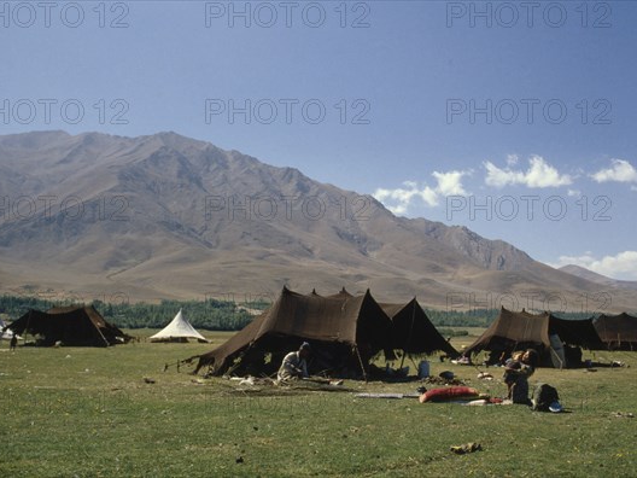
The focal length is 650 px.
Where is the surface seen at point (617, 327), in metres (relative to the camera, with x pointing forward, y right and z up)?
(48.65, 22.28, -6.63)

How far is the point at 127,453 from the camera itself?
451 inches

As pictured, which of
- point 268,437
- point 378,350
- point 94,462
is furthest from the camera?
point 378,350

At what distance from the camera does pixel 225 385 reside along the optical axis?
22.2 metres

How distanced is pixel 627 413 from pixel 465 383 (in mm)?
7851

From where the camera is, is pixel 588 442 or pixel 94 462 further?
pixel 588 442

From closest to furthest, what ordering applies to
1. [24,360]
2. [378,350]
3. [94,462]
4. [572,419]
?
[94,462]
[572,419]
[378,350]
[24,360]

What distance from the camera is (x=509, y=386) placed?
18.9 meters

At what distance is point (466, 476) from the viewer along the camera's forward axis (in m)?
10.4

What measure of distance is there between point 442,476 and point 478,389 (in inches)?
502

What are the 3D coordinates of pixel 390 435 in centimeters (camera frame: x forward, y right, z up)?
(1364, 150, -409)

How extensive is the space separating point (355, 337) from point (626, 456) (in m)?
14.5

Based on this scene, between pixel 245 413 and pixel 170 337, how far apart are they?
125 ft

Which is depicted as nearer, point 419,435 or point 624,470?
point 624,470

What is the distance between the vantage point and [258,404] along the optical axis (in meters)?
17.9

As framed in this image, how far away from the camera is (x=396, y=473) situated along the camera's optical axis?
1051cm

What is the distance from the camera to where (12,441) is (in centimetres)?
1233

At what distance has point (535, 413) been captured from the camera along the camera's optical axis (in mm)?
17020

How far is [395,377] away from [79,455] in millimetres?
16563

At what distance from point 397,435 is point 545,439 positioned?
305 centimetres

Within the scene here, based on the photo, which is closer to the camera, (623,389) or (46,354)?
(623,389)

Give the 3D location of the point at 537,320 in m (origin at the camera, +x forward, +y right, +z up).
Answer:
(35.97, 12.07, -4.50)

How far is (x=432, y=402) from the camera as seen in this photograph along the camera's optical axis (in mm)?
18834
